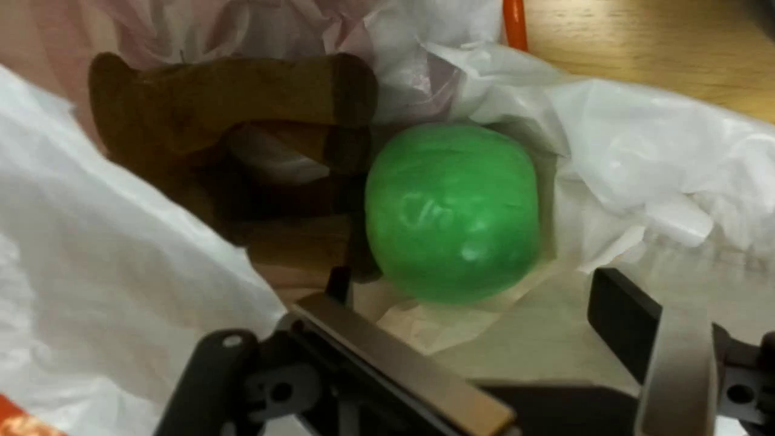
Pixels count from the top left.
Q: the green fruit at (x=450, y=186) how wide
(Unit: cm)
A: 6.8 centimeters
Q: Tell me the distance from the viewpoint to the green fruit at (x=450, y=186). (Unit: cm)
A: 16.4 centimeters
